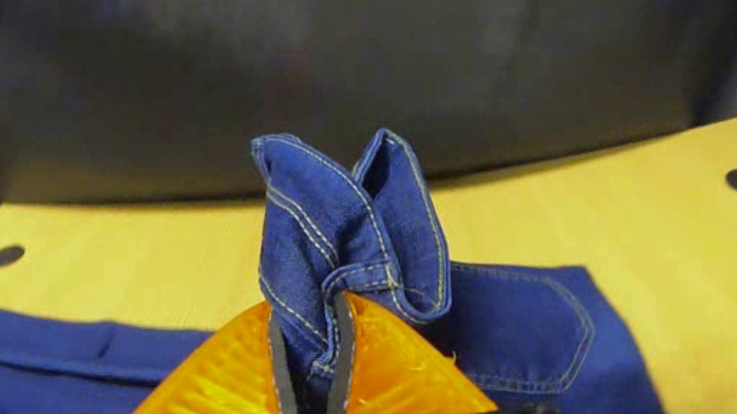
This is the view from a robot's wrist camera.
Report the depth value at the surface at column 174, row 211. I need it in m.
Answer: 0.643 metres
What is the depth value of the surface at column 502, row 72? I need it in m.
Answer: 0.463 metres
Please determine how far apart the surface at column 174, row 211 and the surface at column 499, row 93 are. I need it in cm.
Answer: 48.9 centimetres
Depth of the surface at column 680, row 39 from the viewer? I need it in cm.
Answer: 46.6 centimetres
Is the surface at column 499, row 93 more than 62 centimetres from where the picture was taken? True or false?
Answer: False
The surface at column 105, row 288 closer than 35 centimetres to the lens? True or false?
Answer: False
